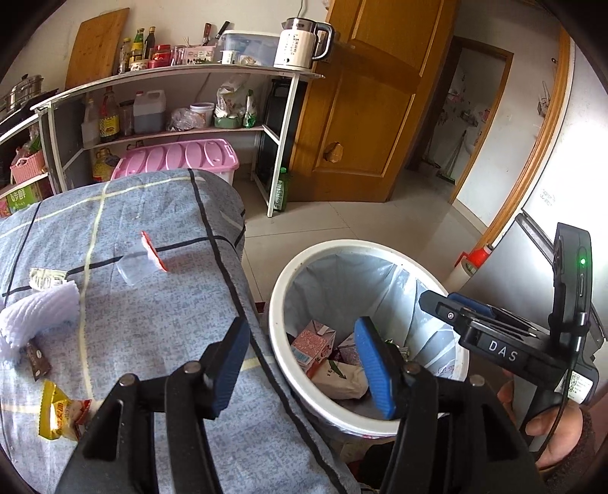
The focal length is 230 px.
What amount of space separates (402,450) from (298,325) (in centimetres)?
24.7

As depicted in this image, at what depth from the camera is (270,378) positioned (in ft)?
0.542

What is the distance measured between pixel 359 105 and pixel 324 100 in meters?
0.201

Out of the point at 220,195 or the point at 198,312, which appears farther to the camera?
the point at 220,195

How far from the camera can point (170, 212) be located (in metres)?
0.274

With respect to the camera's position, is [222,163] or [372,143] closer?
[222,163]

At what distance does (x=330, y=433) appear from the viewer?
0.163 meters

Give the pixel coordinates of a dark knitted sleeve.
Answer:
[583, 448]

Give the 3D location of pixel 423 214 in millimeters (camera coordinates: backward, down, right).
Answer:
(-1658, -372, 982)

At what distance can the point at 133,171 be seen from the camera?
68.4 centimetres

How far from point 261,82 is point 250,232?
83.1 cm

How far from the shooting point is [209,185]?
1.192 ft

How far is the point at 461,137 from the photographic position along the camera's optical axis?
245.2 cm

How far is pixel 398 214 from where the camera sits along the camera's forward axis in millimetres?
1523

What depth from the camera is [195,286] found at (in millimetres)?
207

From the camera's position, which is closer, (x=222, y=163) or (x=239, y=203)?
(x=239, y=203)

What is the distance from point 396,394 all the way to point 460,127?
3.715 meters

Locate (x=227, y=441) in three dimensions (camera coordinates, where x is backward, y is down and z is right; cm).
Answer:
(-12.2, 12.5, -5.1)
